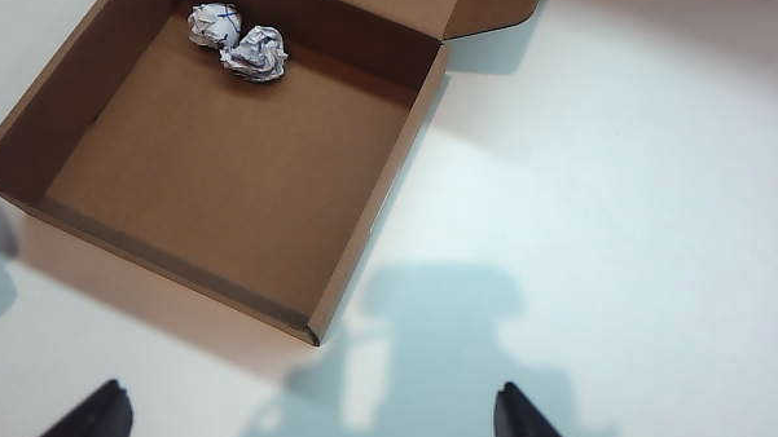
does the gripper need to shift right to line up with the brown box at column 241, row 189
Yes or no? No
How far ahead of your fingertips is the brown box at column 241, row 189, counting only the way the gripper faces (inches)? Reply in plain English. Roughly 9.9 inches ahead of the tips.
